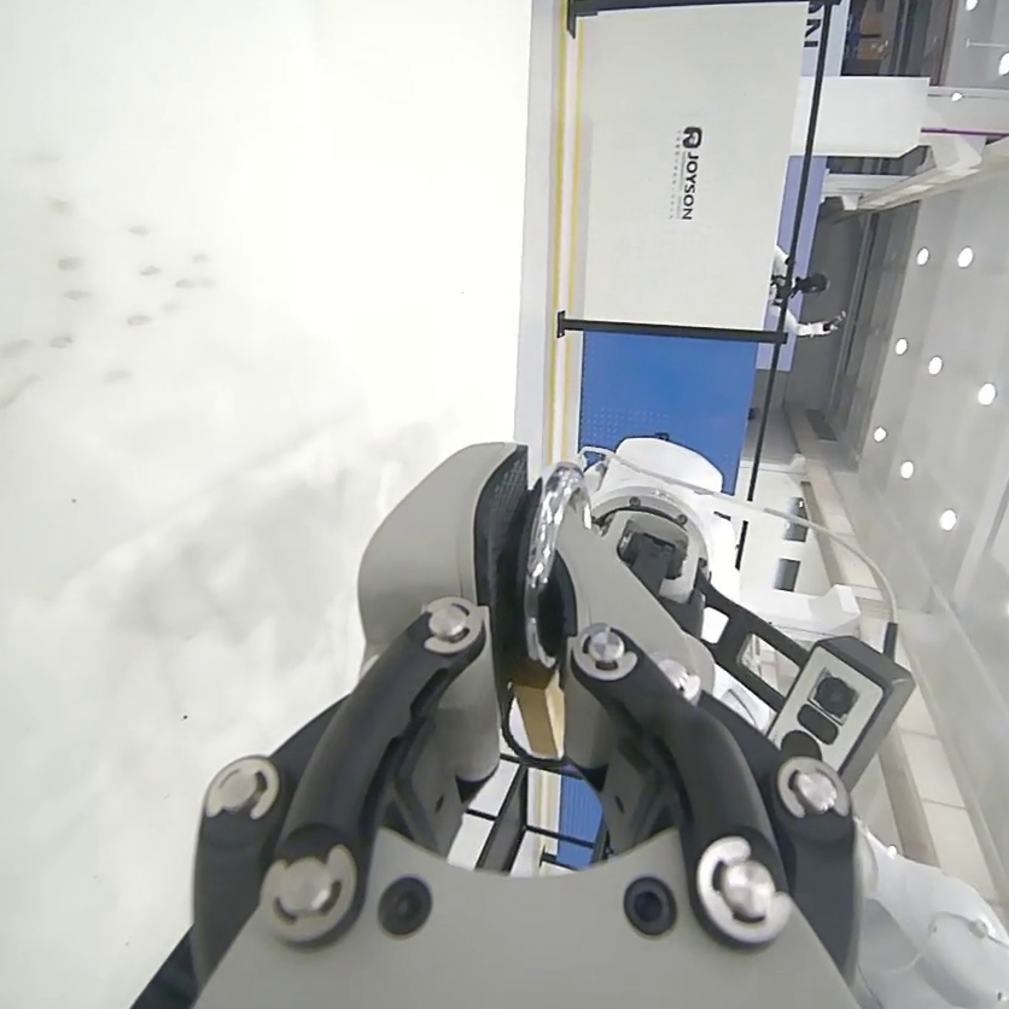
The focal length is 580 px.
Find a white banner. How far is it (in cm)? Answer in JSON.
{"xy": [688, 93], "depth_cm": 278.3}
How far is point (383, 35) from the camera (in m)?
0.308
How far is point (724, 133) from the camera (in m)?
2.811
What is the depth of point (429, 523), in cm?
10.8
